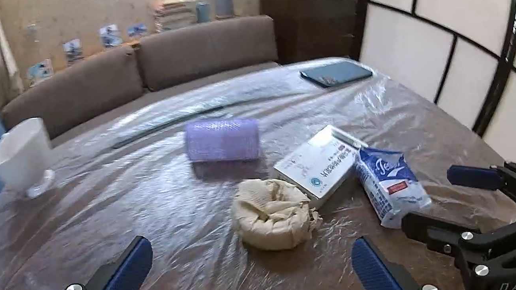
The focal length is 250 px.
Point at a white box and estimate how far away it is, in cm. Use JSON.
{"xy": [322, 163], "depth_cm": 20.6}
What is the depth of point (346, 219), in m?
0.18
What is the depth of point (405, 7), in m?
0.70
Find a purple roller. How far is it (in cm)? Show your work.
Location: (218, 139)
Endpoints: (186, 141), (259, 139)
Size in the image = √((259 - 186)² + (141 - 139)²) = 73 px
Physical size ≈ 6.6 cm
Depth = focal length × physical size / size in the image = 250 × 6.6 / 73 = 22.6 cm
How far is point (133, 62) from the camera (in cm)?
122.6
